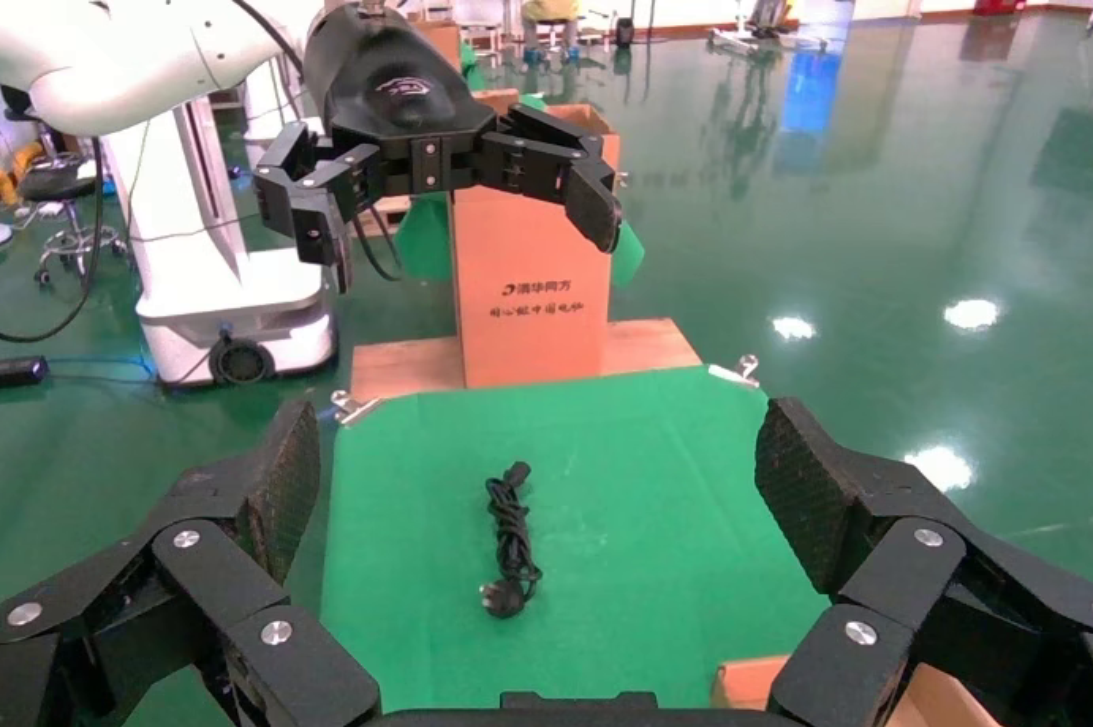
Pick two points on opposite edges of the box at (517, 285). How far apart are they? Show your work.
Physical span ≈ 40.0 cm
Endpoints: (454, 288), (608, 282)
Span in pixels = √((608 - 454)² + (288 - 282)²) = 154 px
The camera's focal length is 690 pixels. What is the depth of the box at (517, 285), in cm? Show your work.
Distance = focal length · physical span / span in pixels = 690 · 40.0 / 154 = 179.2 cm
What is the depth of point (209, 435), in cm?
207.6
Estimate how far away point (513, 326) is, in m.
1.858
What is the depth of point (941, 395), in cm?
191.2
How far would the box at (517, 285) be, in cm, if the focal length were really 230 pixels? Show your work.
Distance = focal length · physical span / span in pixels = 230 · 40.0 / 154 = 59.7 cm
